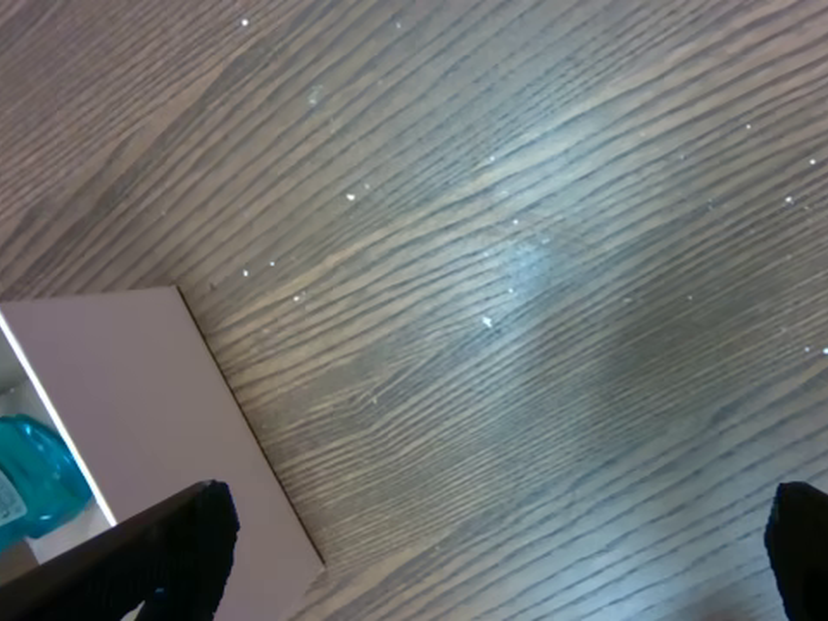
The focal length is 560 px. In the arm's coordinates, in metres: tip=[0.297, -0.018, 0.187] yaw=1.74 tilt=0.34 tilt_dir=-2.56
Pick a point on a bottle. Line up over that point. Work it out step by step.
Bottle: at (18, 485)
Spot straight below the gripper: (550, 332)
Gap right in the image ≈ -0.292 m
Gap up in the image ≈ -0.090 m
Image right, in the arm's axes = (cos(yaw), sin(yaw)) = (cos(1.74), sin(1.74)) = (-0.168, 0.986)
Image up, in the arm's axes = (-sin(yaw), cos(yaw)) = (-0.986, -0.168)
Move = gap right · image right + gap up · image up = -0.292 · (-0.168, 0.986) + (-0.090) · (-0.986, -0.168) = (0.138, -0.273) m
Target = tip + move = (0.297, -0.018) + (0.138, -0.273) = (0.435, -0.291) m
Distance to move = √(0.138² + (-0.273)²) = 0.306 m
Lined up before the move (within 0.02 m)? 0.306 ≥ 0.02, so no
